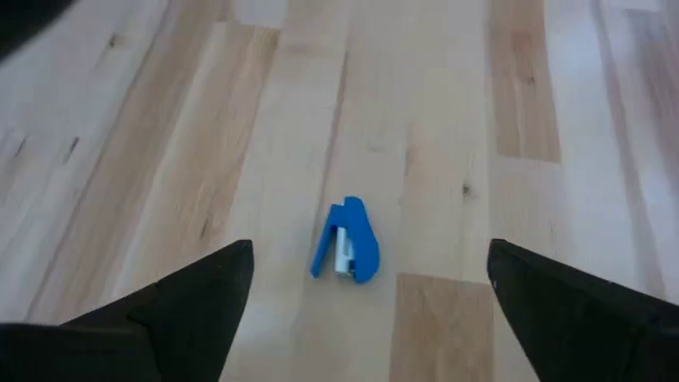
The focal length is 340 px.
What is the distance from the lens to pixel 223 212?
0.572 ft

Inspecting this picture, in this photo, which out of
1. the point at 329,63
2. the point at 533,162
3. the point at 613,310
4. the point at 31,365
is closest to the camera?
the point at 31,365

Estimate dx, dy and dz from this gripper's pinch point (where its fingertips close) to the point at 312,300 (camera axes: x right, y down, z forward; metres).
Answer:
(-0.024, 0.031, 0.050)

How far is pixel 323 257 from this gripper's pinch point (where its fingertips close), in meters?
0.054

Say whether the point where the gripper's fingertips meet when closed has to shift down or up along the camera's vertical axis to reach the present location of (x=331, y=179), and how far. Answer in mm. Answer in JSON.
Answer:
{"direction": "up", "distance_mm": 27}

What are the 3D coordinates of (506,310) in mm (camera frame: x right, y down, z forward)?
(47, 33, 97)

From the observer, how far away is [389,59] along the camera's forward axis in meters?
0.218

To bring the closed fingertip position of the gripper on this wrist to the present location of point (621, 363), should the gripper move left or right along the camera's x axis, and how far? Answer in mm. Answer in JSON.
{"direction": "right", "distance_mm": 41}

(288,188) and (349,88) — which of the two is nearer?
(288,188)

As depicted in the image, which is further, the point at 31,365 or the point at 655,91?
the point at 655,91

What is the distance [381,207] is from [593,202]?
0.117m

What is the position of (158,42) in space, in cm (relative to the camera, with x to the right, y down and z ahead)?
(-11.5, -9.5, 21.5)

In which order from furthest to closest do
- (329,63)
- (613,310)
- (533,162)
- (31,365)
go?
(329,63)
(533,162)
(613,310)
(31,365)

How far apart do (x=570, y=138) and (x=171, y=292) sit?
0.725 ft

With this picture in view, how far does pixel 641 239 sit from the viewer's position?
0.586ft

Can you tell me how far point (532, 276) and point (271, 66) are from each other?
0.185 metres

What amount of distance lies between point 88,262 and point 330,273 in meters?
0.115

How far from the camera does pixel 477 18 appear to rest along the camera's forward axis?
235 mm

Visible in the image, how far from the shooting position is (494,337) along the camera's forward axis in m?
0.157

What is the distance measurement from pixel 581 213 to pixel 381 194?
10.9 cm

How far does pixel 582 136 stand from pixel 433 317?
0.143 metres

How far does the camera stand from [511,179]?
0.189 meters

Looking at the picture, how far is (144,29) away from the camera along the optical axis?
219mm

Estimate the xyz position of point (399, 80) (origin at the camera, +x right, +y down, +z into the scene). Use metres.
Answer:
(0.036, -0.070, 0.212)

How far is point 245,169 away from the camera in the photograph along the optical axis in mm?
184

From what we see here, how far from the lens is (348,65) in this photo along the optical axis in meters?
0.214
